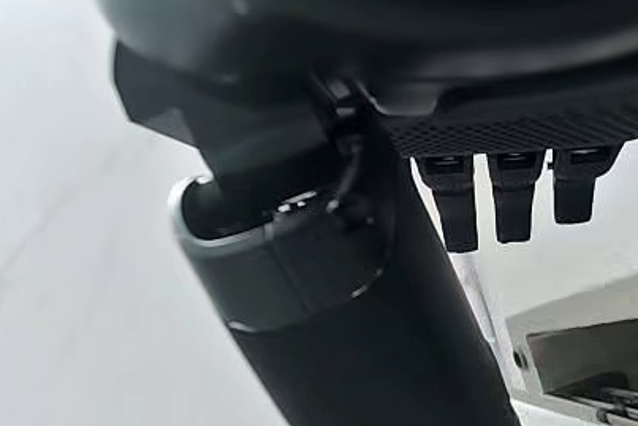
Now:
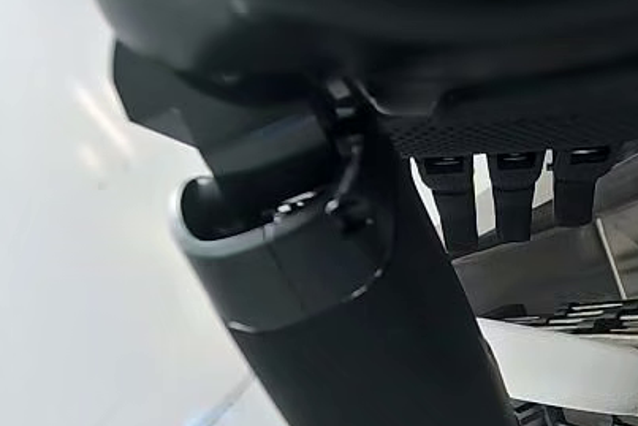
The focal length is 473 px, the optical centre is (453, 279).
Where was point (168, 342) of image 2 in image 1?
hidden
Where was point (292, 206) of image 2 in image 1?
on the gripper
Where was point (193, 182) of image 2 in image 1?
on the gripper
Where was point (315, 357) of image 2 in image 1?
on the gripper
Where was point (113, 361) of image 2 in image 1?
hidden
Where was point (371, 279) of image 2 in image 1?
on the gripper
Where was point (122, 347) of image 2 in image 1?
hidden
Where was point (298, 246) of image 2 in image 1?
on the gripper
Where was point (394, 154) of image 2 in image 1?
on the gripper
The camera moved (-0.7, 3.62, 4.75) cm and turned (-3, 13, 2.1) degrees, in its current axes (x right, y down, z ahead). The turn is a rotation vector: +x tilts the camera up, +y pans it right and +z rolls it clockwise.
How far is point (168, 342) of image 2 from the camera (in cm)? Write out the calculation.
Match in image 1: hidden, so can't triangulate
Depth ≈ 43.4 cm
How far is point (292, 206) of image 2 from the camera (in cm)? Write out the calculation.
Match in image 1: it moves with the camera, so can't triangulate
Depth ≈ 5.3 cm
